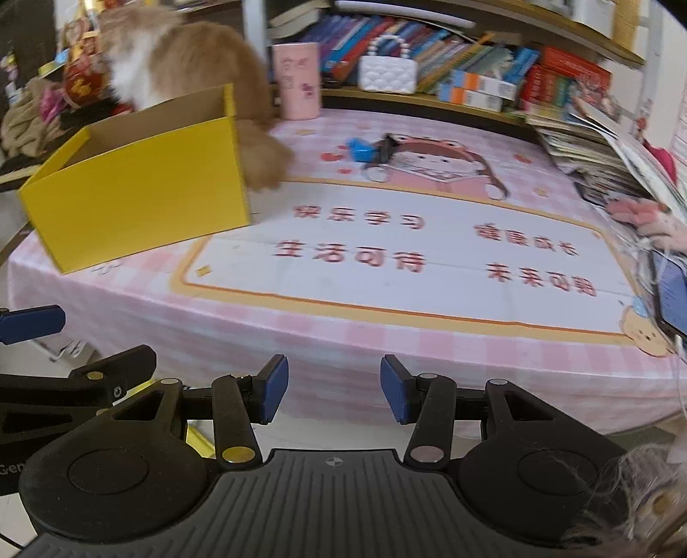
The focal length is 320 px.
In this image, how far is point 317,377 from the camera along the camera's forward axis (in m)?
0.257

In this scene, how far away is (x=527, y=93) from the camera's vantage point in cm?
56.3

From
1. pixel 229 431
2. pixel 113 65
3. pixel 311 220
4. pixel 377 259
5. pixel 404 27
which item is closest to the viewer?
pixel 229 431

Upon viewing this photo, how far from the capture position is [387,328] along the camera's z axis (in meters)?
0.234

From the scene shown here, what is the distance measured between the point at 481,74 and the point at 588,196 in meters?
0.392

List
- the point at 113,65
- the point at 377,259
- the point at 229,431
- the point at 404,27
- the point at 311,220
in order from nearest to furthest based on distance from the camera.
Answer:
the point at 229,431, the point at 377,259, the point at 311,220, the point at 113,65, the point at 404,27

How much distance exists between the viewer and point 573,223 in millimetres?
346

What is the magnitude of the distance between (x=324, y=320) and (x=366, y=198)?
0.182 meters

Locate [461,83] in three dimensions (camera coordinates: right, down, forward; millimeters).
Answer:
(288, -445, 565)

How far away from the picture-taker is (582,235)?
1.073ft

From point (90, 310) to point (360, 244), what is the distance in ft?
1.057

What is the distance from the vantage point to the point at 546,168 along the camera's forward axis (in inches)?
18.64

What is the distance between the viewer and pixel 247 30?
1.752ft

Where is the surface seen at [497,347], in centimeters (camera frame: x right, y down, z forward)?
(12.7, 4.7, 21.9)

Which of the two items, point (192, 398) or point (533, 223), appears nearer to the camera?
point (192, 398)

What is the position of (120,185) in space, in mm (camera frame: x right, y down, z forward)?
(-194, -92, 239)

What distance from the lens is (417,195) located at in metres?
0.369

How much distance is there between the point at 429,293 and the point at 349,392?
106mm

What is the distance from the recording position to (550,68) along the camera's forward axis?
51.7 cm

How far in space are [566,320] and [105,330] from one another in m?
0.501

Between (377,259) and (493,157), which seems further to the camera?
(493,157)

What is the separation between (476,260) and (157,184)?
31.0cm

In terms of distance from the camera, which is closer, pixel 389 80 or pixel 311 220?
pixel 311 220
